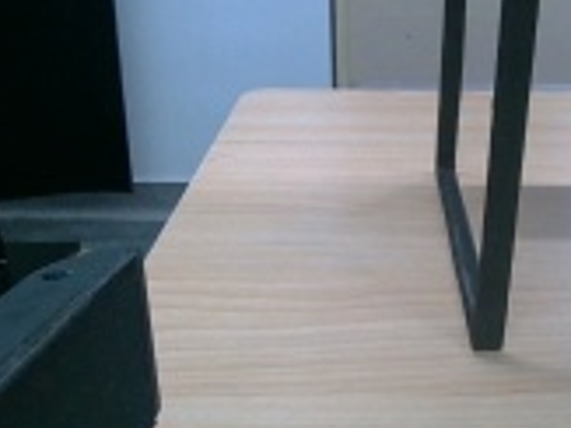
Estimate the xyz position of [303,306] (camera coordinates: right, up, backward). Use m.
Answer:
(0.010, -0.044, -0.361)

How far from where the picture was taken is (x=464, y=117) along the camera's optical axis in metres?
0.629

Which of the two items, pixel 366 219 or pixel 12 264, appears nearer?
pixel 366 219

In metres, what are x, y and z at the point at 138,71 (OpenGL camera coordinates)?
(-0.315, 0.315, -1.778)

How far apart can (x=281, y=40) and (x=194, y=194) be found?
4.148 feet

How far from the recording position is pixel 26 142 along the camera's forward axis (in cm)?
164.4

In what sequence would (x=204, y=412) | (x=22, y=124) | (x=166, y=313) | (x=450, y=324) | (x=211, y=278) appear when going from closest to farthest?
(x=204, y=412) < (x=450, y=324) < (x=166, y=313) < (x=211, y=278) < (x=22, y=124)

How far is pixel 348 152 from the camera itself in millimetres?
559

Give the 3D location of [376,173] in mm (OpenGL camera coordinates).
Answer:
(64, 27, -517)

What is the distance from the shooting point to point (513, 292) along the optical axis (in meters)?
0.359

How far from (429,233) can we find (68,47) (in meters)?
1.289

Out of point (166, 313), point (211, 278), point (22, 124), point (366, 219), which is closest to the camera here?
point (166, 313)

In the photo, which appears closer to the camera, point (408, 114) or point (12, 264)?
point (408, 114)

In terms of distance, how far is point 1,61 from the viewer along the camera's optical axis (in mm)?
1572

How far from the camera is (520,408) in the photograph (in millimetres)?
280

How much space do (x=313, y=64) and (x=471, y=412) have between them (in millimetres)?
1493

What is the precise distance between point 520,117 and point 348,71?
59.49 inches

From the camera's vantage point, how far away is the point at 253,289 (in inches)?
14.87

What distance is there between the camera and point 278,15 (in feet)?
5.522

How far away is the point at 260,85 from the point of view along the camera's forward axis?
1.753 meters

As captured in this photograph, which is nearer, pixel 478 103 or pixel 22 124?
pixel 478 103

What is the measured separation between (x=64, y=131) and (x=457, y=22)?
130.2 cm

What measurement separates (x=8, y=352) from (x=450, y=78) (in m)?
0.435
